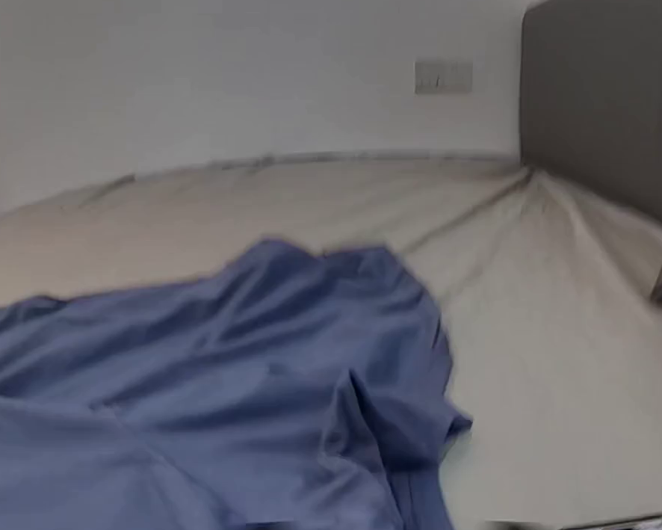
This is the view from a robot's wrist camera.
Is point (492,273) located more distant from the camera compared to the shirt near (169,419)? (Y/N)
Y
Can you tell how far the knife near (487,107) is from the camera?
not found
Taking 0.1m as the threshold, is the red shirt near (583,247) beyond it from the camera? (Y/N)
no red shirt in this image
